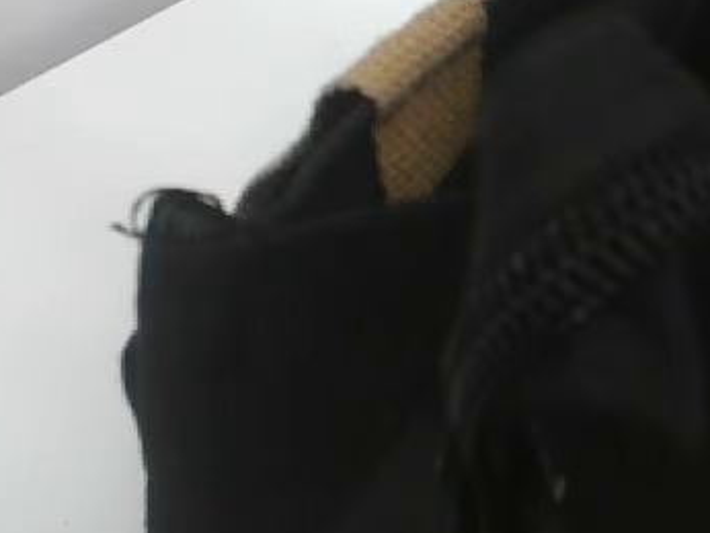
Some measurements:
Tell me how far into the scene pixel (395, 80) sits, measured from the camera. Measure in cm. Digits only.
13.3
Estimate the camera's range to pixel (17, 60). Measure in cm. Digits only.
43.8
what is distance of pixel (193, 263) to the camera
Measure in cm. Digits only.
11.8
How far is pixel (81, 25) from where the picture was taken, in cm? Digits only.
45.0
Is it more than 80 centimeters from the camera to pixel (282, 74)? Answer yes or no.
No.
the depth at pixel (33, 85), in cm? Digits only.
42.6
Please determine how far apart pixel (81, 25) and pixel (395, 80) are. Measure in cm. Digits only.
35.0
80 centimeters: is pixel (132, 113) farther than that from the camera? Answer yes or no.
No.
